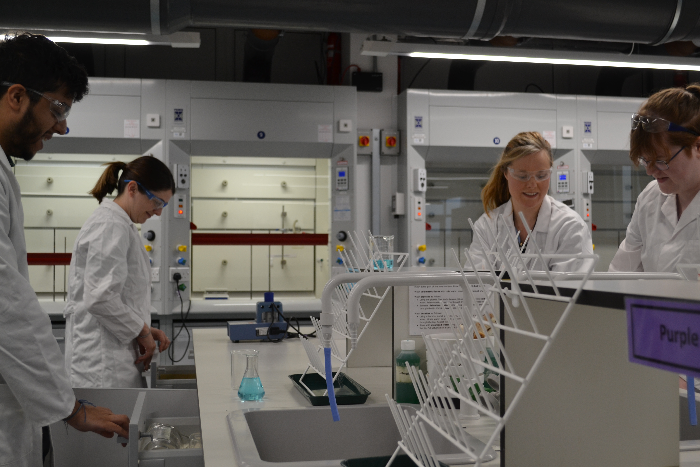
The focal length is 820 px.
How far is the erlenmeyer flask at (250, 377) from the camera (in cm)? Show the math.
Edge pixels: (251, 354), (251, 400)
Physical size ~ 10.9 cm
Size in the image = 400 - 354 = 46 px
Depth = focal length * physical size / size in the image = 820 * 10.9 / 46 = 194.3 cm
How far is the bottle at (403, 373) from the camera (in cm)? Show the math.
Edge pixels: (408, 339), (406, 403)
Physical size ~ 14.6 cm
Size in the image = sqrt((408 - 406)**2 + (403 - 339)**2) = 64 px
Depth = focal length * physical size / size in the image = 820 * 14.6 / 64 = 187.1 cm
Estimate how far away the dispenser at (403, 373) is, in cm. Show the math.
Edge pixels: (408, 339), (406, 403)
Physical size ~ 14.6 cm
Size in the image = sqrt((408 - 406)**2 + (403 - 339)**2) = 64 px
Depth = focal length * physical size / size in the image = 820 * 14.6 / 64 = 187.1 cm
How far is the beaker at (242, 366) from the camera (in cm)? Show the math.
Edge pixels: (236, 349), (236, 390)
Physical size ~ 10.7 cm
Size in the image = 390 - 349 = 41 px
Depth = focal length * physical size / size in the image = 820 * 10.7 / 41 = 214.0 cm
